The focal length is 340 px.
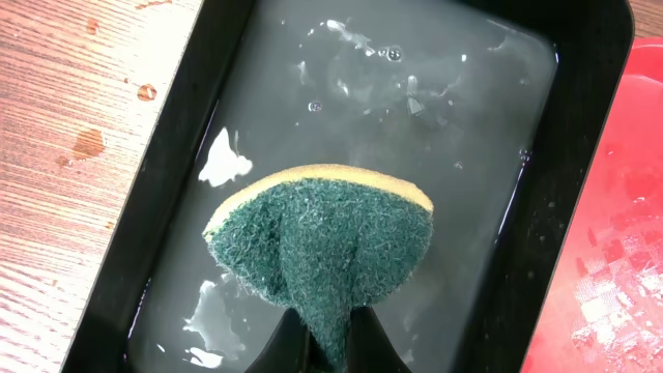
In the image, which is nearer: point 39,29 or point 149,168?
point 149,168

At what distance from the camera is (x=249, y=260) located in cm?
8.3

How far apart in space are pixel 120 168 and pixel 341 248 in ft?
0.518

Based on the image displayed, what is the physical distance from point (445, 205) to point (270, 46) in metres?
0.131

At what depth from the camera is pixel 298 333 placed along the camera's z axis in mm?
68

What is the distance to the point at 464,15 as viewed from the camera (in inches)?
7.43

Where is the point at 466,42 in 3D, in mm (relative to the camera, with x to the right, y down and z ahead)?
(76, -81, 189)

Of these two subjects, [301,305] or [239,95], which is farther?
[239,95]

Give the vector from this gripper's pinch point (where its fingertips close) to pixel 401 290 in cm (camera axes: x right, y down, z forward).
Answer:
(3.9, 2.3, 8.9)

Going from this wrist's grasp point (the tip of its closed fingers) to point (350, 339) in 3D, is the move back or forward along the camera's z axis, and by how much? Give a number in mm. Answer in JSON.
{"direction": "back", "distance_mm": 28}

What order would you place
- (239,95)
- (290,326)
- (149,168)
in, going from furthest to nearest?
(239,95)
(149,168)
(290,326)

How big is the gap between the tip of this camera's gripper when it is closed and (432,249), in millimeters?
106

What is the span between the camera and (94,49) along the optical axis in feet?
0.604

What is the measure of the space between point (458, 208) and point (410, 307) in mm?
60

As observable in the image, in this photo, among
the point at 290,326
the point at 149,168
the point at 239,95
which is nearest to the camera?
the point at 290,326

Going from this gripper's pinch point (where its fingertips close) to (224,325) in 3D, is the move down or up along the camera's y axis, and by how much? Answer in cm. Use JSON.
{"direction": "down", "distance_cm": 4.1}

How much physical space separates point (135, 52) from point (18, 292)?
0.145 metres

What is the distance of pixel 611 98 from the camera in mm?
149

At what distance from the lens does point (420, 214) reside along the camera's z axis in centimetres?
8.4

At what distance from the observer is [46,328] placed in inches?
7.07

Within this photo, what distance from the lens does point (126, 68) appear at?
7.26 inches

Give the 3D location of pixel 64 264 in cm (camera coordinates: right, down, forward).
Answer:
(-14.5, 4.2, 18.0)

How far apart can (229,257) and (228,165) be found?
10.7cm

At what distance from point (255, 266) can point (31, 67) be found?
0.196 metres

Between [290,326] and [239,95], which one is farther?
[239,95]

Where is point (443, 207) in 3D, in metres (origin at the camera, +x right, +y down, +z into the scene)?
(0.062, 0.011, 0.186)

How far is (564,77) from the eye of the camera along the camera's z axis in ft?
0.594
